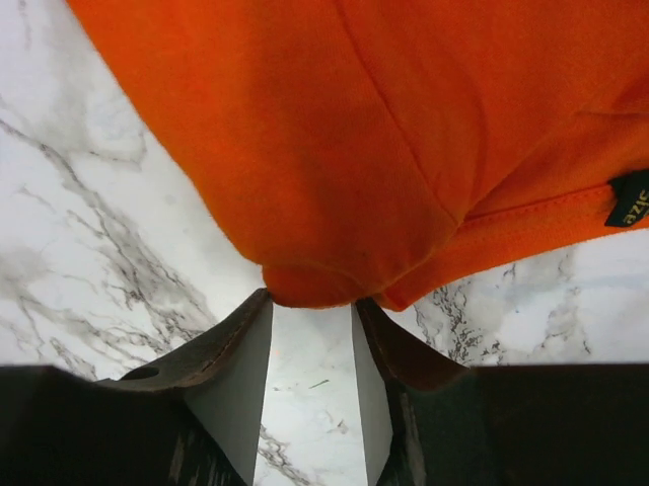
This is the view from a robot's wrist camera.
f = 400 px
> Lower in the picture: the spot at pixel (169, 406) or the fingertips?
the spot at pixel (169, 406)
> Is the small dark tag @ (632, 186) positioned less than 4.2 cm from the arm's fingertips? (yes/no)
no
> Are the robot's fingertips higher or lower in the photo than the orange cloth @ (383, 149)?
lower
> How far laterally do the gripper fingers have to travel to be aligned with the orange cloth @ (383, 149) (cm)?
right: 2.0 cm
